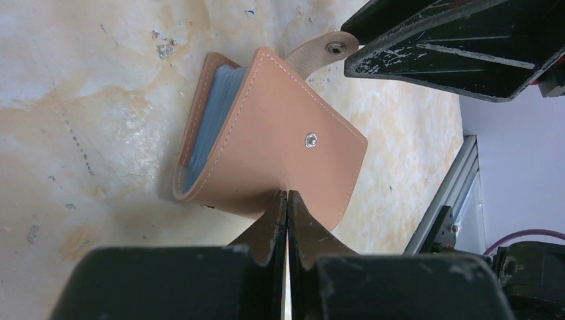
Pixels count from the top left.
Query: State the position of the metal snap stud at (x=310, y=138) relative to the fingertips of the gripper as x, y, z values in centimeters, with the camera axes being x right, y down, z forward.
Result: 1.3, -3.1, 0.6
